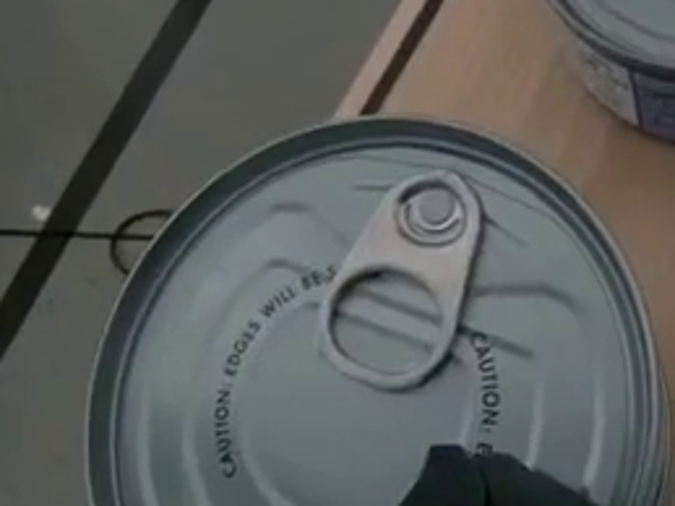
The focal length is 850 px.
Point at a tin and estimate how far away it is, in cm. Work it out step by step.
Pixel: (384, 309)
Opposite edges: (90, 452), (637, 290)
Apparent size = √((637 − 90)² + (452 − 290)²) = 570 px
Actual size ≈ 8.7 cm
Distance from the camera = focal length × actual size ÷ apparent size = 850 × 8.7 ÷ 570 = 13.0 cm
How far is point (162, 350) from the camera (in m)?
0.133
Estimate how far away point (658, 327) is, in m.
0.168
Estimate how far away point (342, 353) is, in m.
0.123
